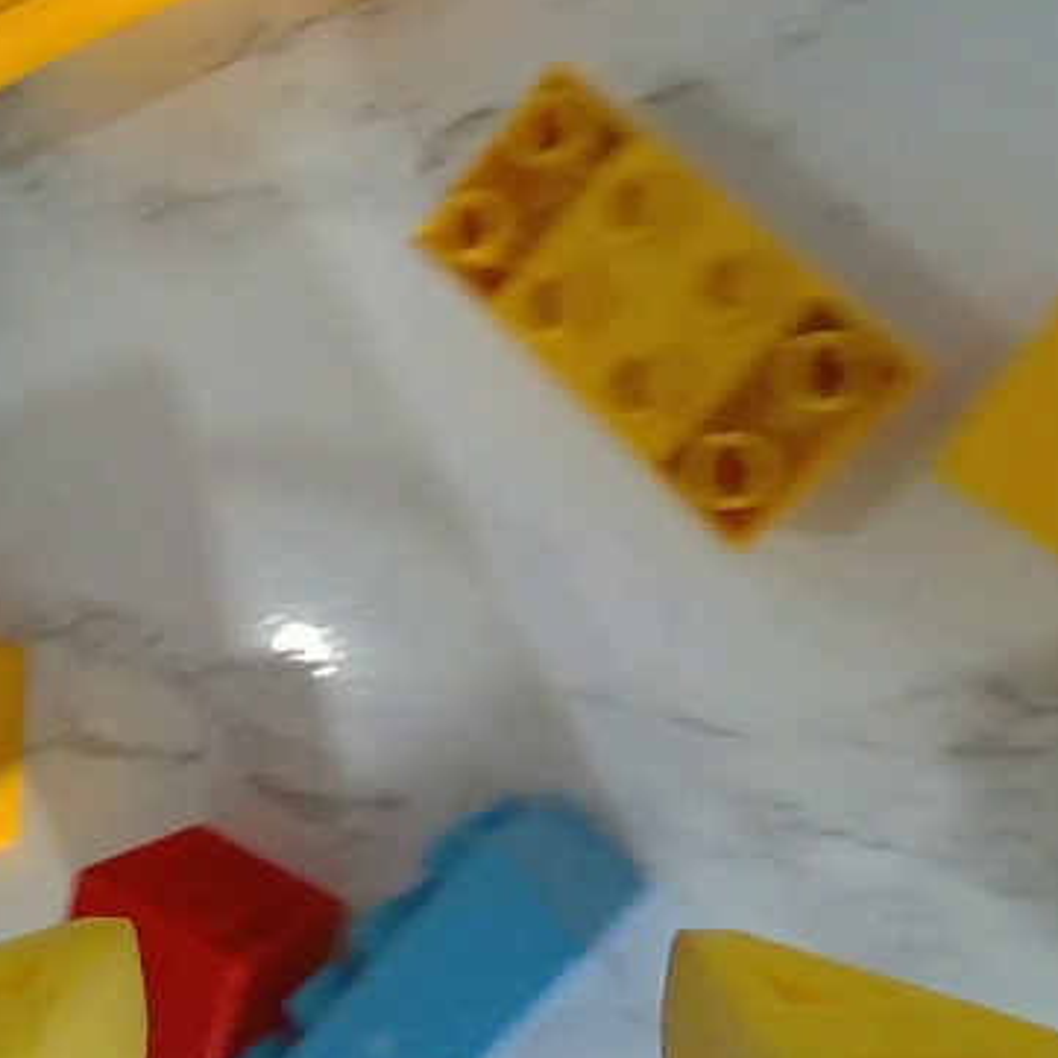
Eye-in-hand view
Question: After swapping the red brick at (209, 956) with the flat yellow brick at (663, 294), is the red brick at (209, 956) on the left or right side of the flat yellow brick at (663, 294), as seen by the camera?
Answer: Right

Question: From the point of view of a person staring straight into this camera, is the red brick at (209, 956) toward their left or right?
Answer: Right

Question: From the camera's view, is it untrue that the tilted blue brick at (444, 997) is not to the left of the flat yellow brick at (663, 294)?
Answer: Yes

